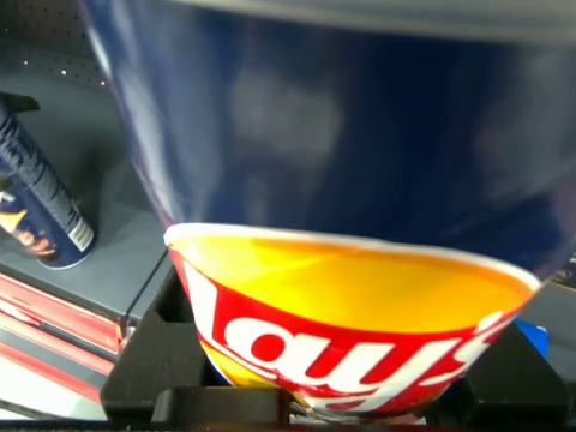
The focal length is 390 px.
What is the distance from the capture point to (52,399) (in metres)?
0.90

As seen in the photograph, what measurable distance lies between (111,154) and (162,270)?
19.6 cm

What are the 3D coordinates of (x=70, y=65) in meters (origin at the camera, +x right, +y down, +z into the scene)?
(-0.316, -0.219, 0.557)

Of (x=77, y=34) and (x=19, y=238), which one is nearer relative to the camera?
(x=19, y=238)

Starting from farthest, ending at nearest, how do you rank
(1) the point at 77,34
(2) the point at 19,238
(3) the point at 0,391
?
1. (3) the point at 0,391
2. (1) the point at 77,34
3. (2) the point at 19,238

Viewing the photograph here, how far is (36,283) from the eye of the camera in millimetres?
400

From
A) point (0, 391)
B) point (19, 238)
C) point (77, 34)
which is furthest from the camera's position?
point (0, 391)

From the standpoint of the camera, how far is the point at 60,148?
20.26 inches

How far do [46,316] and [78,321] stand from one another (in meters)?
0.05

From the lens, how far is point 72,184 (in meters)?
0.48

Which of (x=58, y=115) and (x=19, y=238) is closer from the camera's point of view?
(x=19, y=238)

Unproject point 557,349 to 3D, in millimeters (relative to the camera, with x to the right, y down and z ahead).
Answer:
(244, 122, 351)

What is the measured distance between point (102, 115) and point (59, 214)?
0.772 feet

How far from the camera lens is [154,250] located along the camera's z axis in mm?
416

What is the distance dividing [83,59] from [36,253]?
0.30 metres

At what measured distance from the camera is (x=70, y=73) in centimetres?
57.5

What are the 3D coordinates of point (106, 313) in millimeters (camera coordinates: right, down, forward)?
(-180, 97, 381)

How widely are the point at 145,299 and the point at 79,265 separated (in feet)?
0.29

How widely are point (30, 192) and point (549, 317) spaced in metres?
0.48

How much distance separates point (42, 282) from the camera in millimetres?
400

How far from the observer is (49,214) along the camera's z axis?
1.159 feet

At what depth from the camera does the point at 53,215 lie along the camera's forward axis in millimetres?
358
